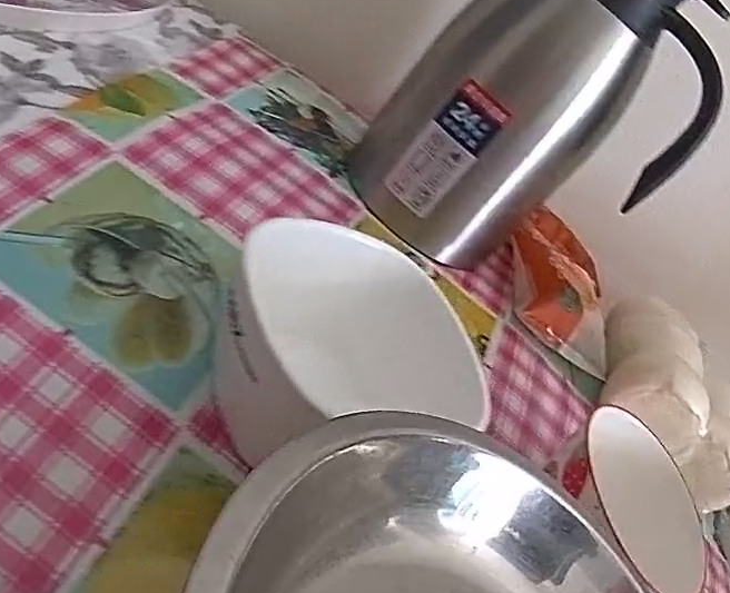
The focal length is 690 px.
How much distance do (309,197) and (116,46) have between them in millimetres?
182

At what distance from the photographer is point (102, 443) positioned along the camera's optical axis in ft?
0.761

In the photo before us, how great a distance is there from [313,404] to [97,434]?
8.3 cm

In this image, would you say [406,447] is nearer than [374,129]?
Yes

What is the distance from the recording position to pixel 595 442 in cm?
35.0

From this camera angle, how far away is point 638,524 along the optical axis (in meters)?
0.364

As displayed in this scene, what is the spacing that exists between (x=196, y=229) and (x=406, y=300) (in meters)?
0.114

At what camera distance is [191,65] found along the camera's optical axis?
1.567 ft

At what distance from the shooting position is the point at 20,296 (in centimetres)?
25.5

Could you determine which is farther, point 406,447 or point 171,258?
point 171,258

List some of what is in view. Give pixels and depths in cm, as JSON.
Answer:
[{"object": "plain white bowl", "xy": [345, 334], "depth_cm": 32.7}]

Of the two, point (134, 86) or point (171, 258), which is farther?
point (134, 86)

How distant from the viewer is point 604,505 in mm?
292

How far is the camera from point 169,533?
224 mm

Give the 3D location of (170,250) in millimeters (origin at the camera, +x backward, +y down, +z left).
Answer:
(-325, -24, 93)

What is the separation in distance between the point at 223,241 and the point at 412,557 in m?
0.216

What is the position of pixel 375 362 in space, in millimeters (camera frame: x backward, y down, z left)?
(-325, 31, -5)

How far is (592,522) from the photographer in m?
0.214
